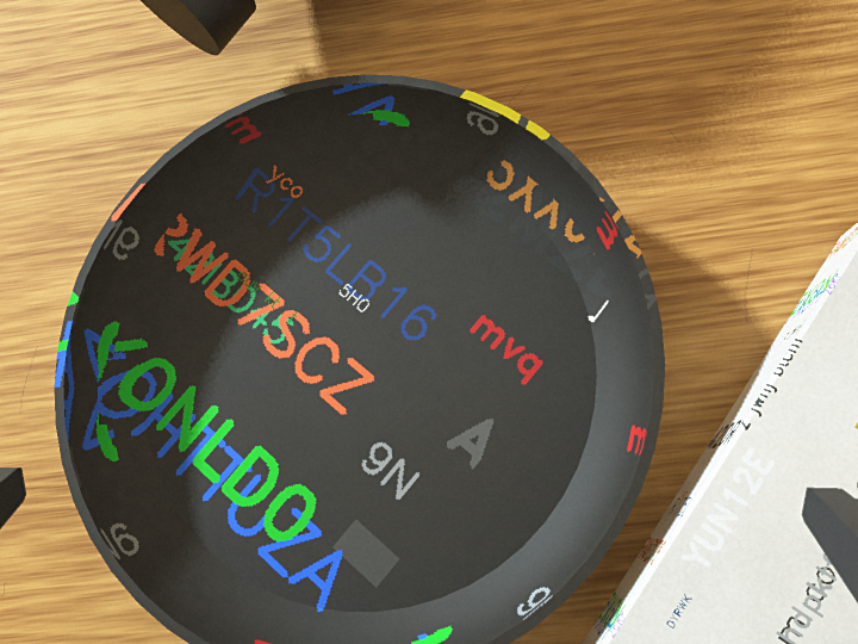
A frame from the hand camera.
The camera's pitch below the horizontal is 76 degrees.
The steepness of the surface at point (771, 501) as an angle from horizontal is 0 degrees.
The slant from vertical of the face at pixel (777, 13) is 90 degrees.
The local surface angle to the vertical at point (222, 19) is 6 degrees.
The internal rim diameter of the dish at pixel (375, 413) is 11.9 centimetres.
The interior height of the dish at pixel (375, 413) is 1.6 centimetres.
